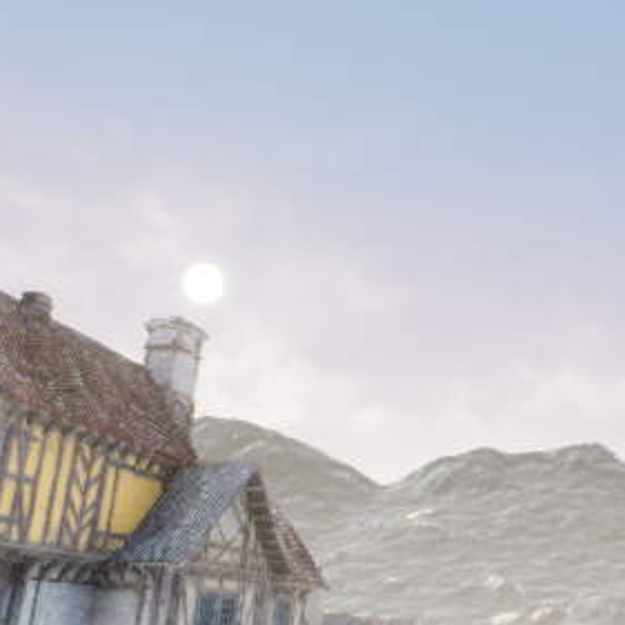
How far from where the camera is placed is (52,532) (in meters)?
16.0

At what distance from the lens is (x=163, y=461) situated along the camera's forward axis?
62.6ft

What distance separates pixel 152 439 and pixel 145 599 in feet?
14.1

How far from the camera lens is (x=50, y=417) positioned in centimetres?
1633

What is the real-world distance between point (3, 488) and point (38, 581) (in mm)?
2762

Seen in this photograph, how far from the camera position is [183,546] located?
16.8 metres

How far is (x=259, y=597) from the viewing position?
19485mm

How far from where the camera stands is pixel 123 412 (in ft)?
62.6

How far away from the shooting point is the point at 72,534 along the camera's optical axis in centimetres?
1641

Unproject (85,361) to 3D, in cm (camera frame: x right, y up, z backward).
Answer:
(-591, -154, -1957)

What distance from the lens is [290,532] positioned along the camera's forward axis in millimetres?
25640

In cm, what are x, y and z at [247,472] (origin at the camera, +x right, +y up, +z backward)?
(-169, -447, -1892)

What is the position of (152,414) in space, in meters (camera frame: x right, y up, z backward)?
(-4.49, -3.13, -20.60)

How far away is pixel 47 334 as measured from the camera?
18930 mm
